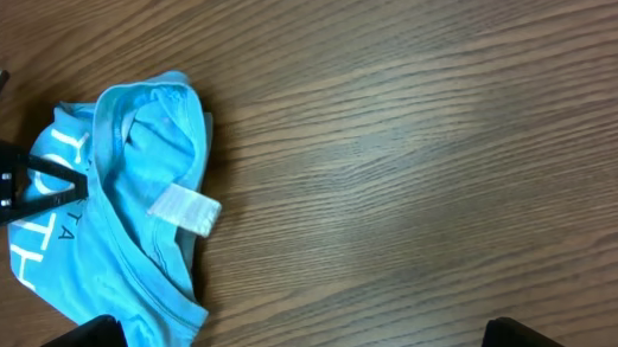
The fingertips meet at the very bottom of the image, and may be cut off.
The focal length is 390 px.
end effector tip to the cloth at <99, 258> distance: 0.269m
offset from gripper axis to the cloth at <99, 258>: 0.165m to the left / 0.102m down
